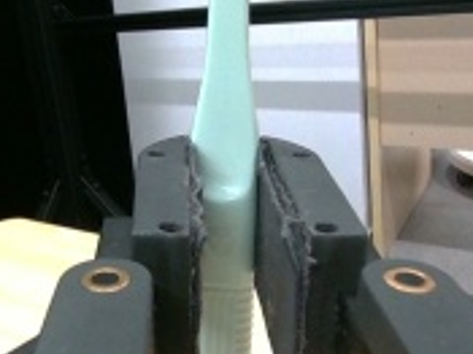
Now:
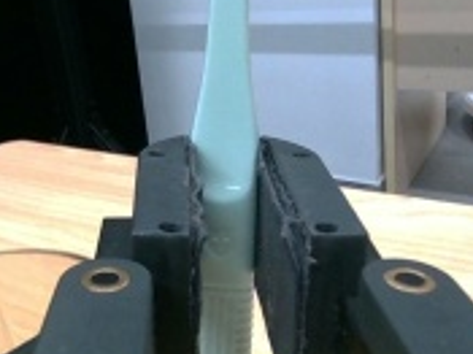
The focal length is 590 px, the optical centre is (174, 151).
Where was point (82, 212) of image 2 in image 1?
hidden
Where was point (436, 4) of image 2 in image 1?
[418, 64]
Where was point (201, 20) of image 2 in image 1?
[190, 74]
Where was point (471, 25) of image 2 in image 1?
[453, 86]
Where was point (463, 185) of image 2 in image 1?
[449, 237]
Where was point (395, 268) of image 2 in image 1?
on the gripper
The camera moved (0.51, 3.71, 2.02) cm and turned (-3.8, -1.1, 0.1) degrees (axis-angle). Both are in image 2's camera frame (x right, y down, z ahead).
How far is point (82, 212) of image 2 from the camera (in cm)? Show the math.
Same point in image 1: hidden, so can't triangulate
Depth: about 39.9 cm
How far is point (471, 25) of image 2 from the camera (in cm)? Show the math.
Same point in image 1: (453, 86)
Lens distortion: small
Without the rotation = (453, 86) rotated by (3.8, 1.1, -0.1) degrees = (470, 45)
Shift in y = 45 - 25 = 20 px
Pixels from centre = 45 - 151 = -106 px
Depth = (focal length * move down - pixels from centre * move ahead) / shift = (590 * 3.71 - (-106) * 2.02) / 20 = (2188.9 - (-214.12)) / 20 = 2403.02 / 20 = 120.2 cm
